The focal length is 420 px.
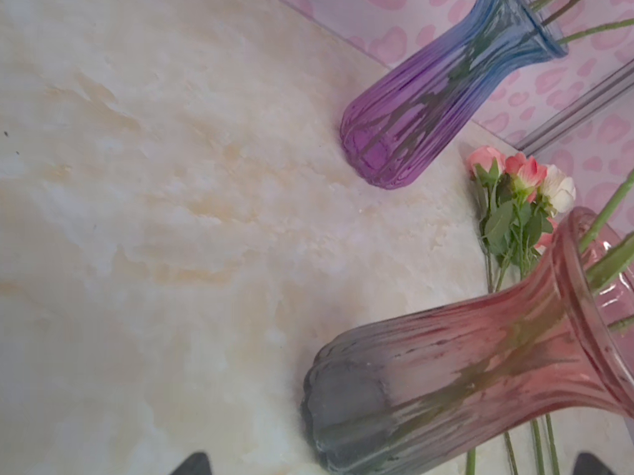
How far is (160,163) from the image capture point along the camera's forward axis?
1.077ft

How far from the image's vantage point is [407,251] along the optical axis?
1.469 feet

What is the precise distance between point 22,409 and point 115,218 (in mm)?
110

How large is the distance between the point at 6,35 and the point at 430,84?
12.35 inches

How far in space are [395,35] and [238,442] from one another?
21.37 inches

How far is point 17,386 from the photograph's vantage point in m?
0.230

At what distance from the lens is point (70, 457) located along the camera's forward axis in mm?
228

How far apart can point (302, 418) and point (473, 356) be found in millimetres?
141

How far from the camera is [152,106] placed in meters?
0.346

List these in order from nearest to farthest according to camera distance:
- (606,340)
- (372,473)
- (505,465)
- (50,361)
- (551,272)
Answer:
(606,340) < (551,272) < (50,361) < (372,473) < (505,465)

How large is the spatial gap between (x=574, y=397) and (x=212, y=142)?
0.308 m

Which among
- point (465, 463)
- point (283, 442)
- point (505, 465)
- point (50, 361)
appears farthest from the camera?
point (505, 465)

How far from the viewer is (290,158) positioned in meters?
0.408

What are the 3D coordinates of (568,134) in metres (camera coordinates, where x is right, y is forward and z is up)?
(0.515, 0.782, 0.198)

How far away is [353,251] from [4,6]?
0.296 meters

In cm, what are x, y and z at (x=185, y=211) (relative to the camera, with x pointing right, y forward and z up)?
(-9.0, 32.2, 1.8)

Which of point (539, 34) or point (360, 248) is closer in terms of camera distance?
point (539, 34)

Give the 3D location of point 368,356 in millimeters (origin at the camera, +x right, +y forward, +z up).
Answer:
(34, 264, -70)

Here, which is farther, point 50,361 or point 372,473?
point 372,473

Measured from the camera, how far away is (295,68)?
47.5 cm

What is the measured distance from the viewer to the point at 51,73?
0.312 meters

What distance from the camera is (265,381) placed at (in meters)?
0.297

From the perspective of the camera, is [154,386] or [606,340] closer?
[606,340]
